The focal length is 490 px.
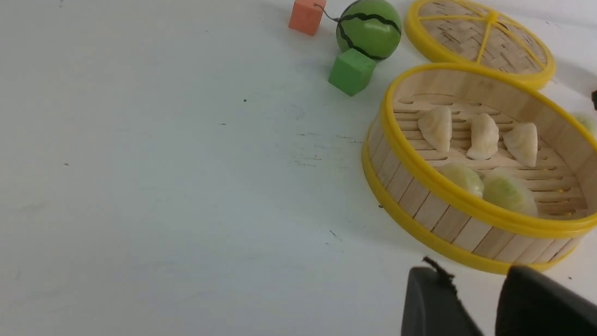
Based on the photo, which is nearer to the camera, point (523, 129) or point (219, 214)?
point (219, 214)

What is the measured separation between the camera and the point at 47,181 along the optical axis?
1.256 feet

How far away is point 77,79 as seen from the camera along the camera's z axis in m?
0.478

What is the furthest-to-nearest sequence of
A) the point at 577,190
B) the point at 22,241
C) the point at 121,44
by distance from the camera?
the point at 121,44, the point at 577,190, the point at 22,241

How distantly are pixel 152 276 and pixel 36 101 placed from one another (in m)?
0.215

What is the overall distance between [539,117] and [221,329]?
1.335ft

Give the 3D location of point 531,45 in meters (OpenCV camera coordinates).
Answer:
(0.331, -0.174, 0.718)

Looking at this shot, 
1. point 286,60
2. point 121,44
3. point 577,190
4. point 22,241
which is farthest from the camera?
point 286,60

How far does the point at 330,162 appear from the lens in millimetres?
481

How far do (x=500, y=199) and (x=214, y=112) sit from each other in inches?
10.94

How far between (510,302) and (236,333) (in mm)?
250

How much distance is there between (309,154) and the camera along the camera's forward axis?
48.1 cm

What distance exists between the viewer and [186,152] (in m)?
0.443

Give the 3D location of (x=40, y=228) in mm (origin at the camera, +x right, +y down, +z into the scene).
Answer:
(-187, 44, 351)

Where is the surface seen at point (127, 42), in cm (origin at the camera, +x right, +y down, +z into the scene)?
(-19.0, -13.9, 54.3)

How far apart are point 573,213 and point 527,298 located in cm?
40.9

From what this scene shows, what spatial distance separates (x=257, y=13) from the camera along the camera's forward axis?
66.1 centimetres

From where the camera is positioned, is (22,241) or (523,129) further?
(523,129)

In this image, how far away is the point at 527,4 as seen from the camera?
2.788 ft

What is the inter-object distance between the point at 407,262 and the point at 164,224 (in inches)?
7.92

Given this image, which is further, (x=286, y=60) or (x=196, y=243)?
(x=286, y=60)

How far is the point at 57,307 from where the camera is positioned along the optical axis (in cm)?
31.3

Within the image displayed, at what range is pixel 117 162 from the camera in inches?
16.31
